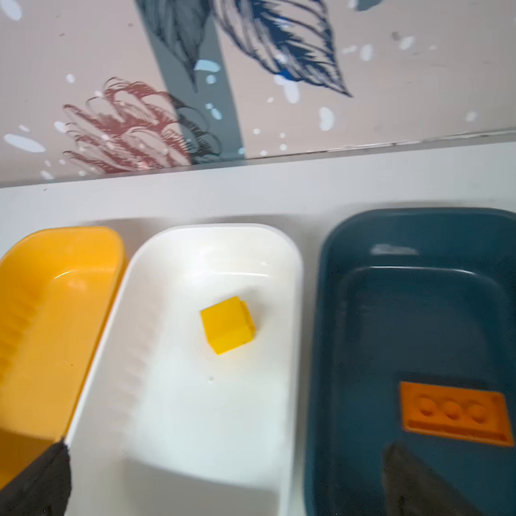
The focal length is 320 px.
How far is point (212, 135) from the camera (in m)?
0.452
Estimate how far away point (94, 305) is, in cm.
37.0
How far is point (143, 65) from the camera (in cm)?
39.4
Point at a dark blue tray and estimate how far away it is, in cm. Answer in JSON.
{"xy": [454, 296], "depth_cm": 27.3}
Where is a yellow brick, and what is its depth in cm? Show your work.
Position in the image: (229, 327)
Endpoints: (206, 334), (250, 315)
Span in pixels = √((250 - 206)² + (334 - 315)²) = 48 px
Real span ≈ 4.2 cm
Depth = focal length × real span / span in pixels = 320 × 4.2 / 48 = 28.0 cm
